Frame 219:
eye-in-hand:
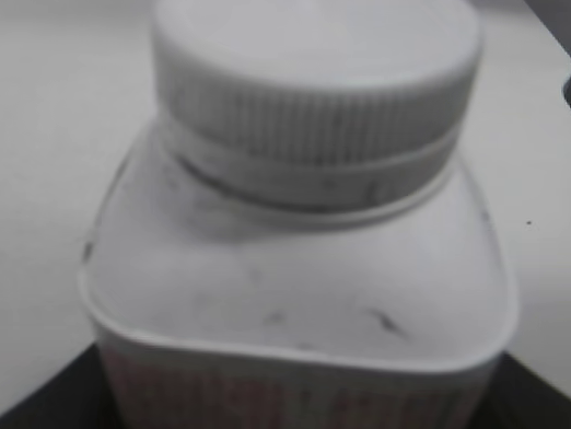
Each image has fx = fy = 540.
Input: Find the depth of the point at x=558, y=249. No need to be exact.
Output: 21 centimetres
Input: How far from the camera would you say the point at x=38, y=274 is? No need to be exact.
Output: 15 centimetres
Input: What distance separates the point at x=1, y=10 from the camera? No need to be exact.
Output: 25 centimetres
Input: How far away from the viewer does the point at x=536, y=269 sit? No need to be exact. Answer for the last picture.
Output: 20 centimetres
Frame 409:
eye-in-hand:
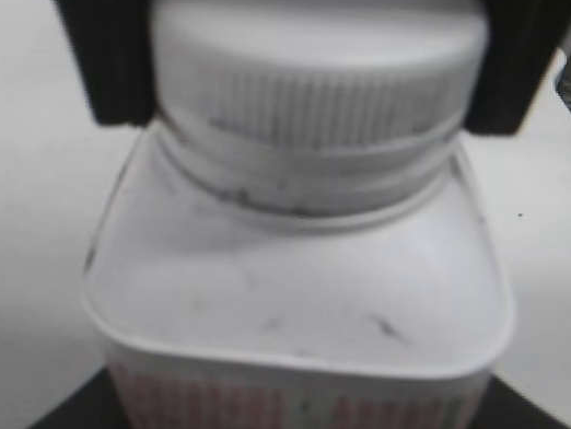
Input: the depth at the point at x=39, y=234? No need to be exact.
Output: 16 centimetres
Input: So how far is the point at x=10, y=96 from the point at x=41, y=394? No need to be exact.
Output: 12 centimetres
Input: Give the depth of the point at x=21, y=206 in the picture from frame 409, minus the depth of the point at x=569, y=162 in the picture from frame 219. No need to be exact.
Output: -9 centimetres
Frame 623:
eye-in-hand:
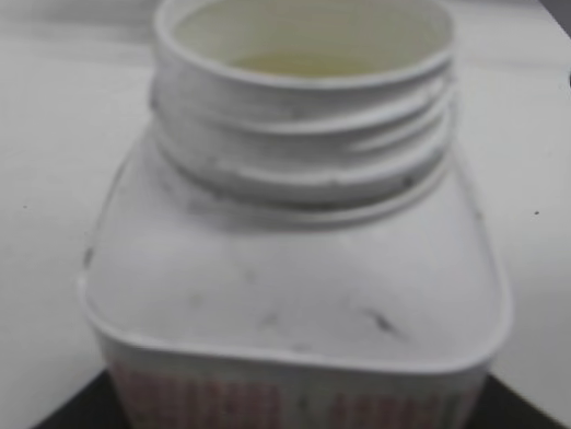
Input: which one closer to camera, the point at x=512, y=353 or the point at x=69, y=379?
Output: the point at x=69, y=379
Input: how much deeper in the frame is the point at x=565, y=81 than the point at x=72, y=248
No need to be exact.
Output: 15 centimetres
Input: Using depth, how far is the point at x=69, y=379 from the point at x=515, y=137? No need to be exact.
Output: 22 centimetres
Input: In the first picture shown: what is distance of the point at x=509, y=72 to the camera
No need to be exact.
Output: 32 centimetres
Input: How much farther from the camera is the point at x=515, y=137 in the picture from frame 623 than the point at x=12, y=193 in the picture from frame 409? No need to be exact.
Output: 9 centimetres
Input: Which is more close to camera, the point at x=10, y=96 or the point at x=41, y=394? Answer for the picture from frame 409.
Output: the point at x=41, y=394
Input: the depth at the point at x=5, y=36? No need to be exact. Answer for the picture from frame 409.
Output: 23 centimetres
